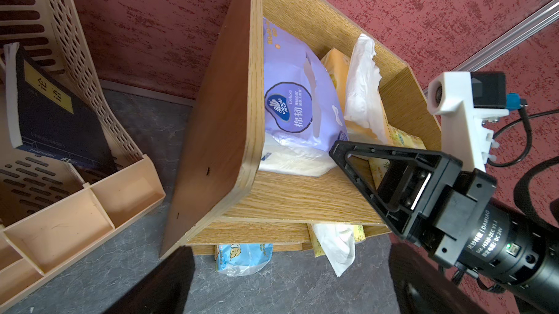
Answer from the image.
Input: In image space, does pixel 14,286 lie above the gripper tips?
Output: no
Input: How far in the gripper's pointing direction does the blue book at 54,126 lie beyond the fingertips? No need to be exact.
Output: 19 cm
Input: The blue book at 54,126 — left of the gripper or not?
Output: yes
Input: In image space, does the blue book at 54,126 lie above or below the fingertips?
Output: above
